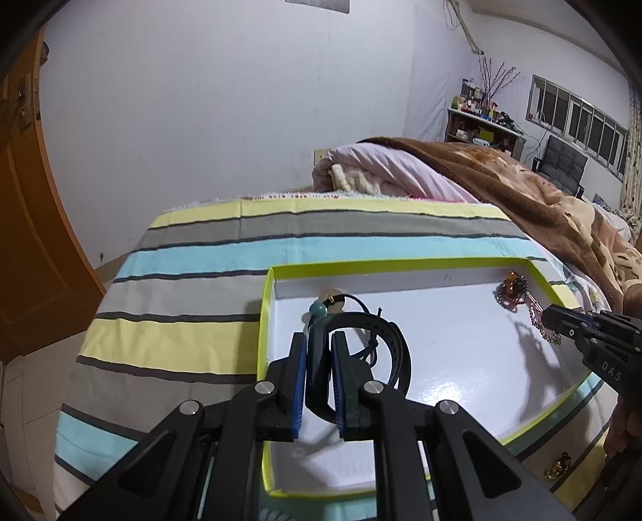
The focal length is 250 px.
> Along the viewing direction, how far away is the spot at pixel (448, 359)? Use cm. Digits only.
15.6
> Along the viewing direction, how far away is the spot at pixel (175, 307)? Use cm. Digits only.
18.5
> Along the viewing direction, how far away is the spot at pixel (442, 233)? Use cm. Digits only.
28.1
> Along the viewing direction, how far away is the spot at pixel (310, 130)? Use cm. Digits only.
114.7
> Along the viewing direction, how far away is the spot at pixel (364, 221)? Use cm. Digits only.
28.8
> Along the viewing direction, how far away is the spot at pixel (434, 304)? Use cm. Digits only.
19.5
